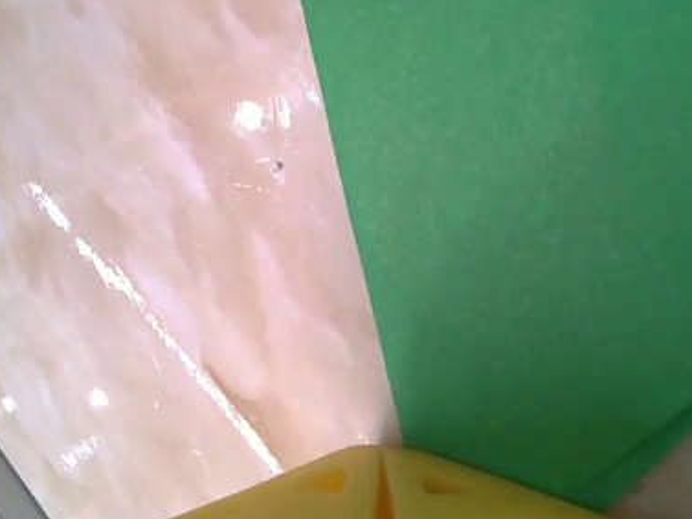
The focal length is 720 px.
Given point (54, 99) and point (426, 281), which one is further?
point (54, 99)

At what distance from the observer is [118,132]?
108 millimetres

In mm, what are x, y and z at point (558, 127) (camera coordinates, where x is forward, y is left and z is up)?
(63, -19, 12)

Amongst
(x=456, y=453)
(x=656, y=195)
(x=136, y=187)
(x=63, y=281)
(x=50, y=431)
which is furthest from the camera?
(x=50, y=431)

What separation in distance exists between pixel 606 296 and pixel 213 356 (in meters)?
0.063

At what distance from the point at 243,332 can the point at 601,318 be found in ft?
0.175

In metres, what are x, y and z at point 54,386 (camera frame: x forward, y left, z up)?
(0.148, 0.057, -0.025)

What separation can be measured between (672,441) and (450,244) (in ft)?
0.092

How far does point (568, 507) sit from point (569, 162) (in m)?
0.035

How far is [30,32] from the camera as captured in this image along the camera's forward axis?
11.4cm

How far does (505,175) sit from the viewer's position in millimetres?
68

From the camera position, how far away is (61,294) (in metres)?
0.134

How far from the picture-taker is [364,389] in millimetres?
92

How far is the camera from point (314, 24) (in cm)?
7.8

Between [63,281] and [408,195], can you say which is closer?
[408,195]

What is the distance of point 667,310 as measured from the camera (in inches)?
2.46

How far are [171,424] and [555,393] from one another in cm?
7.2

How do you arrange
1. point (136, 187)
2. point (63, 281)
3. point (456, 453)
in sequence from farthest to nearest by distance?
point (63, 281) → point (136, 187) → point (456, 453)

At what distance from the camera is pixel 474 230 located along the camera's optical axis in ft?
0.238

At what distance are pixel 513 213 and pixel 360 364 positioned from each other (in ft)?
0.102

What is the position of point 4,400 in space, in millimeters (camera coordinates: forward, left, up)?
(166, 75, -31)

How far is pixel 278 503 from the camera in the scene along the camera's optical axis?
3.00 inches

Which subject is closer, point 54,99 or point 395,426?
point 395,426
